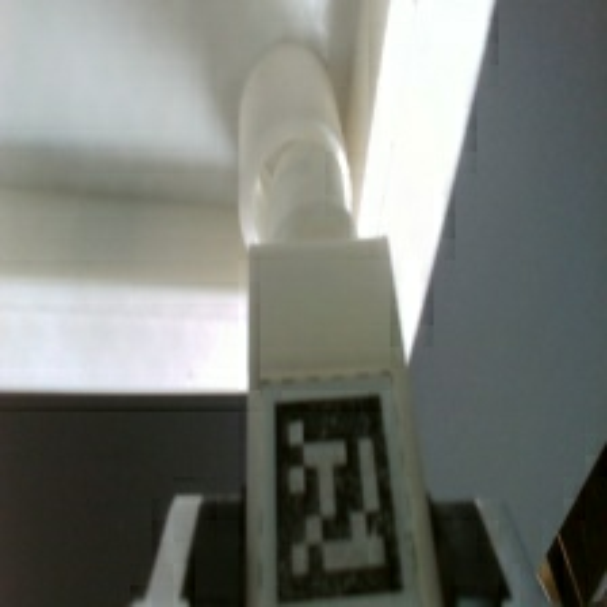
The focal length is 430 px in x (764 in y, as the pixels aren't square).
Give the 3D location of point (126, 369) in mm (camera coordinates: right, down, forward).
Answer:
(-59, 13, 138)

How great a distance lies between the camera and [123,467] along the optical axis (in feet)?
0.664

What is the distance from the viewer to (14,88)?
4.98 inches

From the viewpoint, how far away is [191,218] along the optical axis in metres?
0.145

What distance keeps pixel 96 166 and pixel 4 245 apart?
2.9 centimetres

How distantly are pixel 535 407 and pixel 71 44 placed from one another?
0.729 feet

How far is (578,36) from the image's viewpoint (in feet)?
0.482

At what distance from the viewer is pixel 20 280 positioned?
0.400 ft

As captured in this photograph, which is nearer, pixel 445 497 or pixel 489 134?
pixel 489 134

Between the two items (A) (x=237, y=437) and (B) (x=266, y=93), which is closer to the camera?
(B) (x=266, y=93)

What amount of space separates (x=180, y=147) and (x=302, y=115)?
49 millimetres

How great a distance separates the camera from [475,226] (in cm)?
17.3

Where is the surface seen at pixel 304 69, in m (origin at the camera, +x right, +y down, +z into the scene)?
(-0.001, -0.038, 0.126)

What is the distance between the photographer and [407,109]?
116 millimetres

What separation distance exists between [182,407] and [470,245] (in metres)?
0.130

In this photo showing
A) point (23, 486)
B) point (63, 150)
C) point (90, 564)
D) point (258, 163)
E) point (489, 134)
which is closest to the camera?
point (258, 163)

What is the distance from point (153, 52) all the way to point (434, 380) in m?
0.147

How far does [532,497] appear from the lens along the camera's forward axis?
25.5cm

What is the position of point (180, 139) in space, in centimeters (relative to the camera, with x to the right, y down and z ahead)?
(-4.1, -2.9, 13.9)

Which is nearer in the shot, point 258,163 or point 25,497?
point 258,163

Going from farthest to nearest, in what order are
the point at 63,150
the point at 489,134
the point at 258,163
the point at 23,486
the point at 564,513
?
1. the point at 564,513
2. the point at 23,486
3. the point at 489,134
4. the point at 63,150
5. the point at 258,163

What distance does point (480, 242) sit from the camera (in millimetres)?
177

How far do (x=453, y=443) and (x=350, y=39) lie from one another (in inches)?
5.64
